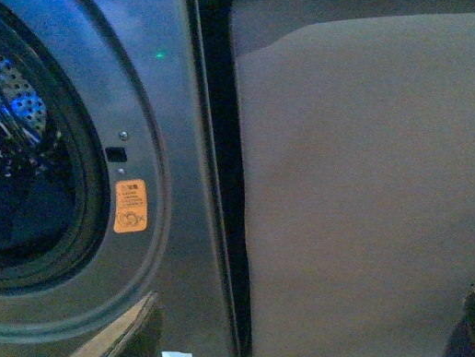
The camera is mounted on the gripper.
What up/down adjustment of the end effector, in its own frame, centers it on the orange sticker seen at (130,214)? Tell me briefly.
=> Shift 0.108 m down.
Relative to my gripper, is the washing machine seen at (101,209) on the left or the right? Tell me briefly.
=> I'd say left.
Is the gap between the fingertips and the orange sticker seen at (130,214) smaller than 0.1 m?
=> No
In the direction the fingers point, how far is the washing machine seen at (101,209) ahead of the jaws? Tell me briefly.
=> About 0.240 m.
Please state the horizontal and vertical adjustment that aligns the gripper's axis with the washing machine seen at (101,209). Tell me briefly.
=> Move 0.181 m to the left and 0.109 m down.
